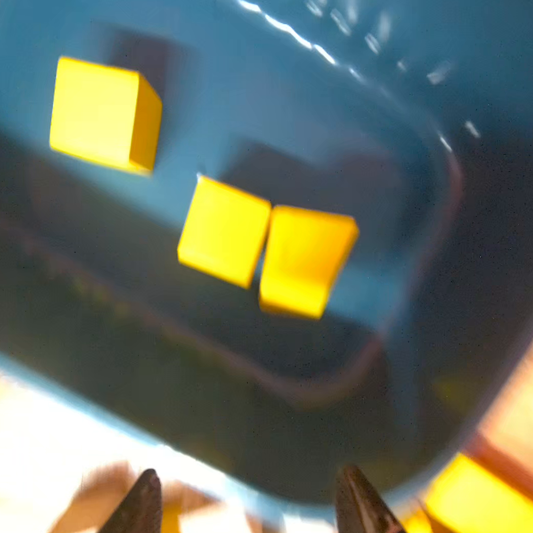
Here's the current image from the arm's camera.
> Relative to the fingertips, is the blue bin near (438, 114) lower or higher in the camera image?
higher
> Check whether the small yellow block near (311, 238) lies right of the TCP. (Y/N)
Y
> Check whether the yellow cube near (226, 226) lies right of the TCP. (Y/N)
N
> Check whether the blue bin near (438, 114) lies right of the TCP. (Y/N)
Y
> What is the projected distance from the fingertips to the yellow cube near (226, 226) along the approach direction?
around 6.7 cm
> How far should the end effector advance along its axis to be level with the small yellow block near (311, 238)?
around 6.3 cm
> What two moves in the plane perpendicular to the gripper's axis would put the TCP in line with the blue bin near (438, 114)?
right by 7.9 cm / up by 8.5 cm
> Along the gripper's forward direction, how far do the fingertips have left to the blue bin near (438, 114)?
around 10.3 cm
